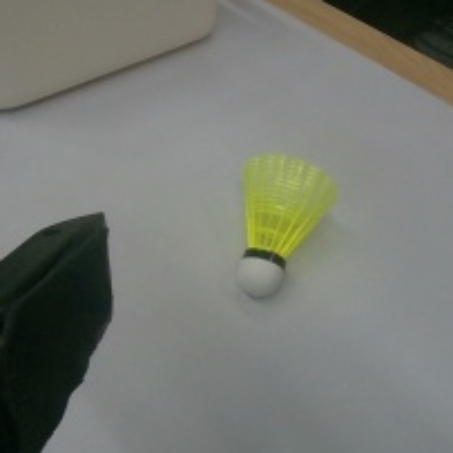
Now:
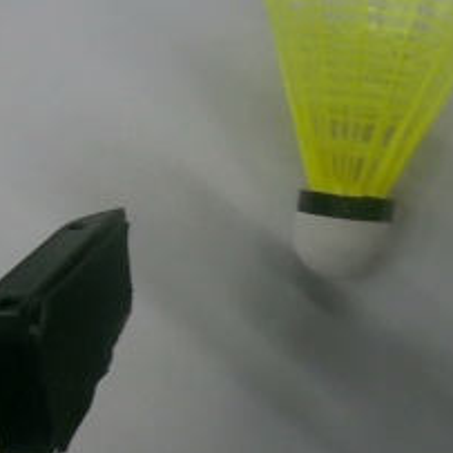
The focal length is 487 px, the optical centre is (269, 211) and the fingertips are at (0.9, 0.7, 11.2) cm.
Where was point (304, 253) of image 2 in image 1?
[242, 277]
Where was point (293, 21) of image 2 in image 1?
[251, 177]
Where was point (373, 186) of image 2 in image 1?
[278, 250]
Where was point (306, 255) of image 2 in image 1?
[243, 278]
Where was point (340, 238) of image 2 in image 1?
[261, 269]
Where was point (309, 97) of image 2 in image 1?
[255, 209]
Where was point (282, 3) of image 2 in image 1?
[249, 173]
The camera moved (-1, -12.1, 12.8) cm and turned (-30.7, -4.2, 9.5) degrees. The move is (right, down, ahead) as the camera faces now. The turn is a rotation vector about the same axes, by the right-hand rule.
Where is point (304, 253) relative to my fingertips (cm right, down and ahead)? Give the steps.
Match in image 1: (242, 277)
Lens distortion: small
With the camera's turn undone = (242, 277) rotated by (30.7, 4.2, -9.5) degrees = (267, 7)
Disparity in y = 7 - 253 = -246 px
Pixels from centre = 7 - 211 = -204 px
Depth = (focal length · move down - pixels from centre · move ahead) / disparity = (487 · (-12.1) - (-204) · 12.8) / (-246) = (-5892.7 - (-2611.2)) / (-246) = -3281.5 / (-246) = 13.3 cm
Right of the camera = (x - centre x) · depth / focal length = (304 - 269) · 13.3 / 487 = 1.0 cm
Down from the camera = (y - centre y) · depth / focal length = (253 - 211) · 13.3 / 487 = 1.1 cm
From the fingertips = (right, down, depth) - fingertips = (1.0, 1.1, 13.3) - (0.9, 0.7, 11.2) = (0.1, 0.4, 2.1) cm
Would the fingertips close on that exact spot? no
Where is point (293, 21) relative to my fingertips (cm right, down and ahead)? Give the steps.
Match in image 1: (251, 177)
Lens distortion: small
With the camera's turn undone = (251, 177) rotated by (30.7, 4.2, -9.5) degrees = (256, -123)
Disparity in y = -123 - 21 = -144 px
Pixels from centre = -123 - 211 = -334 px
Depth = (focal length · move down - pixels from centre · move ahead) / disparity = (487 · (-12.1) - (-334) · 12.8) / (-144) = (-5892.7 - (-4275.2)) / (-144) = -1617.5 / (-144) = 11.2 cm
Right of the camera = (x - centre x) · depth / focal length = (293 - 269) · 11.2 / 487 = 0.6 cm
Down from the camera = (y - centre y) · depth / focal length = (21 - 211) · 11.2 / 487 = -4.4 cm
From the fingertips = (right, down, depth) - fingertips = (0.6, -4.4, 11.2) - (0.9, 0.7, 11.2) = (-0.3, -5.1, 0.0) cm
Would the fingertips close on that exact spot? no
